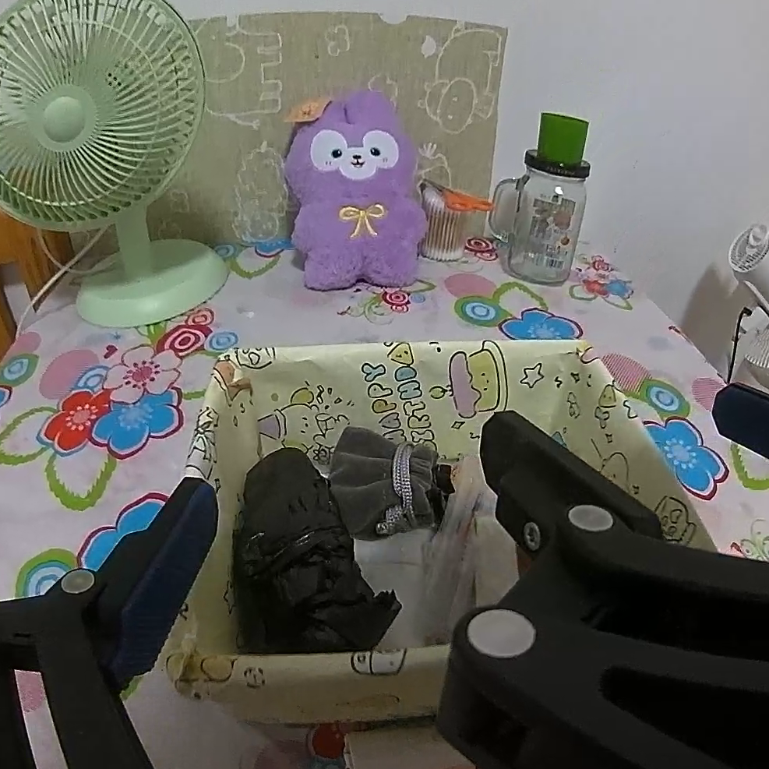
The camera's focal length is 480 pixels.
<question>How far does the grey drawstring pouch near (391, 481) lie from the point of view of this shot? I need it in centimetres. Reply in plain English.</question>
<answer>In camera coordinates, the grey drawstring pouch near (391, 481) has a depth of 21.3 cm.</answer>
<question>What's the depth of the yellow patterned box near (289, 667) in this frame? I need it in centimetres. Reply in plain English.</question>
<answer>From where the picture was taken, the yellow patterned box near (289, 667) is about 11.0 cm away.</answer>
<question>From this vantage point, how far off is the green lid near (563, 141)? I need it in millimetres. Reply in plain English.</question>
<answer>The green lid near (563, 141) appears at a camera distance of 429 mm.</answer>
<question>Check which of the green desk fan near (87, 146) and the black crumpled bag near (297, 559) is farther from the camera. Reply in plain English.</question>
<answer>Checking the green desk fan near (87, 146) against the black crumpled bag near (297, 559), the farther from the camera turns out to be the green desk fan.</answer>
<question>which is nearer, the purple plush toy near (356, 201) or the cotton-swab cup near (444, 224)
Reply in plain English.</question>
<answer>For the purple plush toy near (356, 201) versus the cotton-swab cup near (444, 224), closer to the camera is the purple plush toy.</answer>
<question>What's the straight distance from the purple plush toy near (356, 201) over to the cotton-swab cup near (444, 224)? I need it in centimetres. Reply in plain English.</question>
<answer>The direct distance between the purple plush toy near (356, 201) and the cotton-swab cup near (444, 224) works out to 12.0 cm.</answer>
